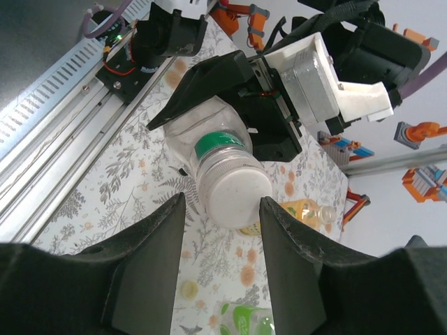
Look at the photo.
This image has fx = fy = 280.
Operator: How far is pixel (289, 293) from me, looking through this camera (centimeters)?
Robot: 8.0 cm
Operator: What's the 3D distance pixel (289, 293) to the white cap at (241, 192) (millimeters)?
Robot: 68 mm
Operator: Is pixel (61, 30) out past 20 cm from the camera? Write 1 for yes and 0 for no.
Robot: 1
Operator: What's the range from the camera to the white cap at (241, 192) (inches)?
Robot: 5.6 in
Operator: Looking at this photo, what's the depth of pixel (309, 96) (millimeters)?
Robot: 171 mm
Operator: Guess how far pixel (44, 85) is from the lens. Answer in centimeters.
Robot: 40.3 cm
